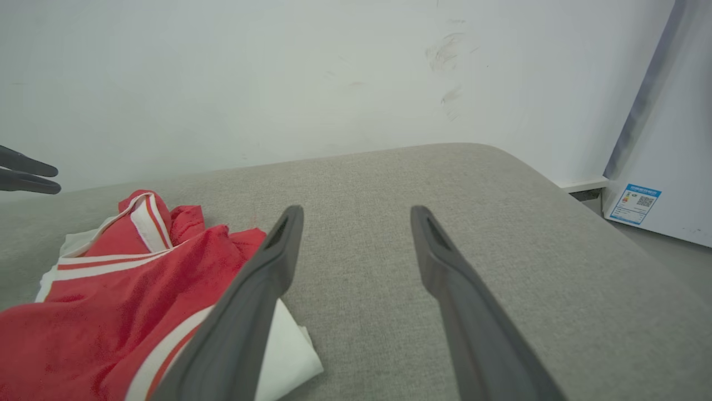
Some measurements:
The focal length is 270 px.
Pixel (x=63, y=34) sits 44.9 cm from the camera.
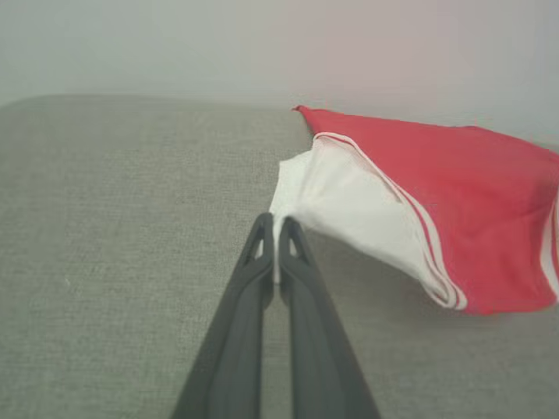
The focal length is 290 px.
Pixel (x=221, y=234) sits 23.2 cm from the camera.
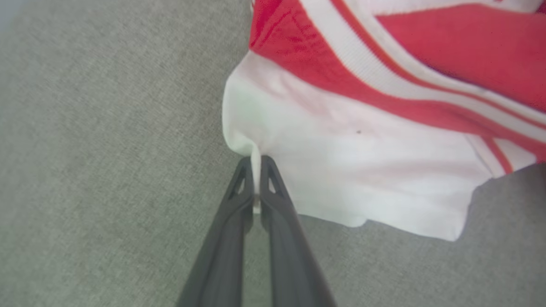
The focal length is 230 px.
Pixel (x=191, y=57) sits 12.2 cm from the camera.
